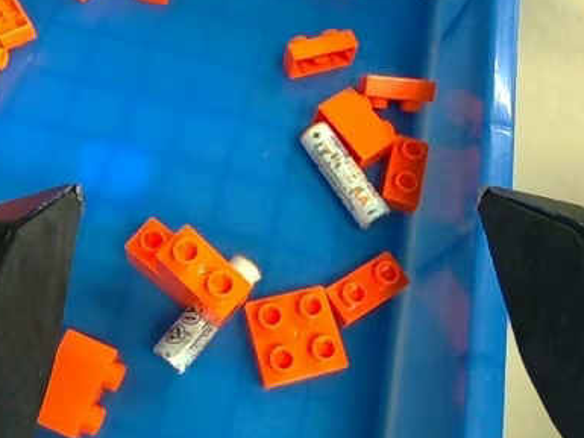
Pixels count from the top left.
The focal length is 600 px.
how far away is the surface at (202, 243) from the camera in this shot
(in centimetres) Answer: ~19.5 centimetres
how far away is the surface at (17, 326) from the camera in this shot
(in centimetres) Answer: ~7.2 centimetres
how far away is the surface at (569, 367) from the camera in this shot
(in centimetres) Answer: ~8.1 centimetres
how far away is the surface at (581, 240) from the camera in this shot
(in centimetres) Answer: ~7.8 centimetres
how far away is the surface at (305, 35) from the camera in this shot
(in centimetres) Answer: ~27.2 centimetres
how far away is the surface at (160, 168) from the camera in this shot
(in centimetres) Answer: ~23.8 centimetres
